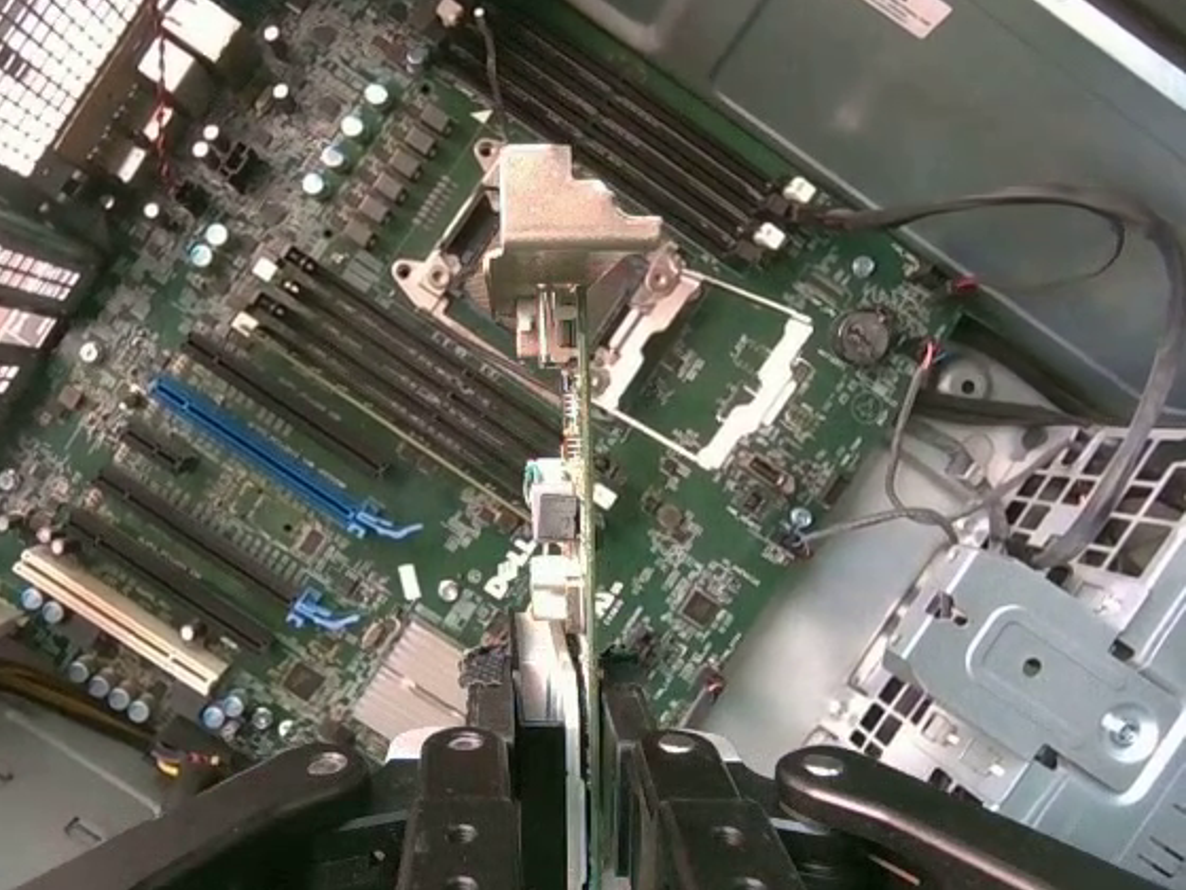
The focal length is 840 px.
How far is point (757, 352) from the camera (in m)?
0.325
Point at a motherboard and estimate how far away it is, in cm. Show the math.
Pixel: (257, 518)
Opposite edges: (209, 729), (643, 63)
Apparent size = sqrt((643 - 209)^2 + (729 - 63)^2) = 795 px
Actual size: about 30.5 cm
Distance = focal length * actual size / apparent size = 840 * 30.5 / 795 = 32.2 cm
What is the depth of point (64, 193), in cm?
29.3
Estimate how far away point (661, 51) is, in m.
0.313
